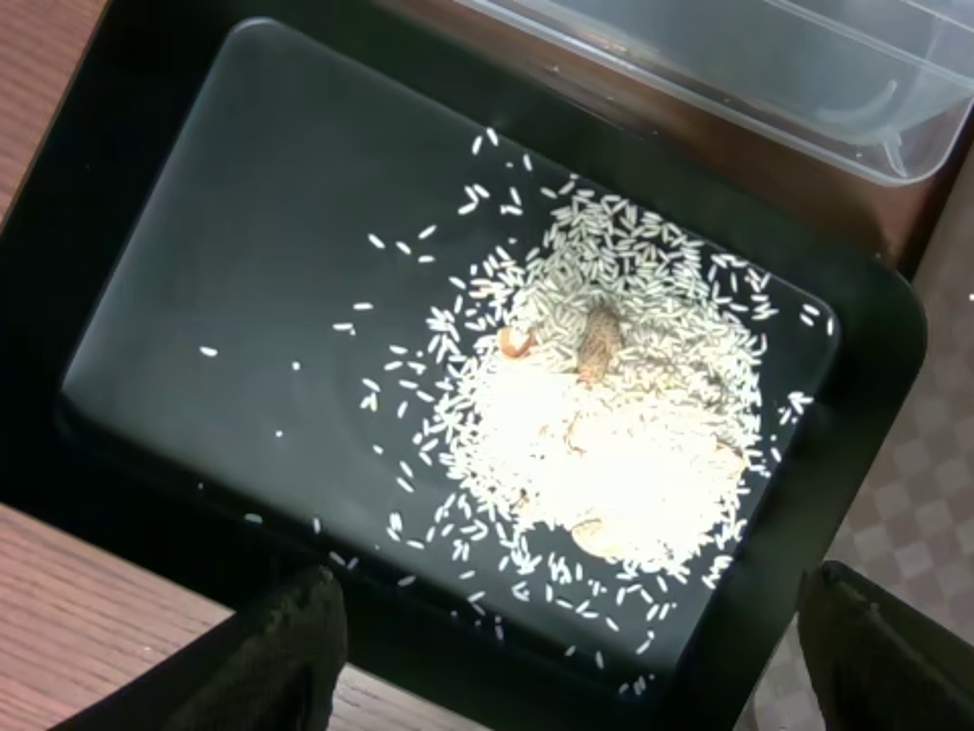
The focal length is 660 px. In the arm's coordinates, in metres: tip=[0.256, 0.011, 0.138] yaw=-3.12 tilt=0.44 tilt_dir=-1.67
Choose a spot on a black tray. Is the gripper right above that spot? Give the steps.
Black tray: at (23, 463)
Going straight down, the gripper lands at: (540, 452)
Offset right in the image ≈ -0.173 m
Offset up in the image ≈ -0.002 m
Image right, in the arm's axes = (cos(yaw), sin(yaw)) = (cos(-3.12), sin(-3.12)) = (-1.000, -0.022)
Image up, in the arm's axes = (-sin(yaw), cos(yaw)) = (0.022, -1.000)
Move = offset right * image right + offset up * image up = -0.173 * (-1.000, -0.022) + (-0.002) * (0.022, -1.000) = (0.173, 0.006) m
Goal = tip + move = (0.256, 0.011) + (0.173, 0.006) = (0.429, 0.017) m
Length of the move = sqrt(0.173^2 + 0.006^2) = 0.173 m
Lined up (within 0.02 m)? 0.173 >= 0.02, so no
